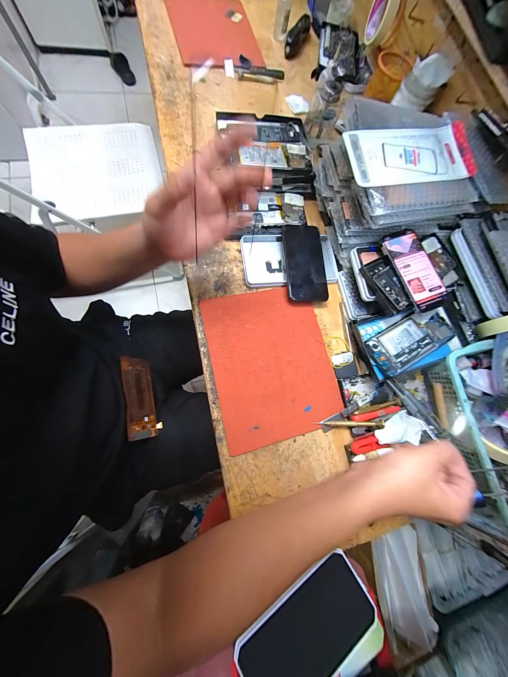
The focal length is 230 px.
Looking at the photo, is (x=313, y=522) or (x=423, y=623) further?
(x=423, y=623)

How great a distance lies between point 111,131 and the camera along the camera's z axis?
0.731 metres

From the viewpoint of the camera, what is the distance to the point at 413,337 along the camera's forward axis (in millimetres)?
382

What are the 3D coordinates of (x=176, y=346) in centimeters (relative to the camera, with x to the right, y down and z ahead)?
(-16.5, 1.8, 47.9)

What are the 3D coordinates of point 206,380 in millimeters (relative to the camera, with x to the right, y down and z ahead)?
(-77, 68, 366)

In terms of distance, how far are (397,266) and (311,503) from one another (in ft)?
1.223

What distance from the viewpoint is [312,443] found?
0.368 metres

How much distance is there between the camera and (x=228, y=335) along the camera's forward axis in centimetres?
38.4

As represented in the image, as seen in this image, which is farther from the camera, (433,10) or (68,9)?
(68,9)

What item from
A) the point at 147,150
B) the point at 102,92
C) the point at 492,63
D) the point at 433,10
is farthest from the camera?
the point at 102,92

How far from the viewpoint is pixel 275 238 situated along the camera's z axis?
0.444 meters

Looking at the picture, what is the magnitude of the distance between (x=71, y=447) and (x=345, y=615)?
448 mm

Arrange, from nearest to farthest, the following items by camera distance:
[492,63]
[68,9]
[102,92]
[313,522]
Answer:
[313,522] < [492,63] < [68,9] < [102,92]

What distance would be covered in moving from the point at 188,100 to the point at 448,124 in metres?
0.492

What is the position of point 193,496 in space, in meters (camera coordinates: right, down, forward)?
(-0.218, 0.569, 0.814)

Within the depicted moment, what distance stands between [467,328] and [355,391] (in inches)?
9.69

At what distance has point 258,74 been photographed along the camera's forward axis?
1.730 feet

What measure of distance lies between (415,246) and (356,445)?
34.9 cm

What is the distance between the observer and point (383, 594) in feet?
1.281

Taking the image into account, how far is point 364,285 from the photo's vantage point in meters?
0.389

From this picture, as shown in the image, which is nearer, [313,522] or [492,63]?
[313,522]

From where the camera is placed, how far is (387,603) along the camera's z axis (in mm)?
389

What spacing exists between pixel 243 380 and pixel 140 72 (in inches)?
76.77
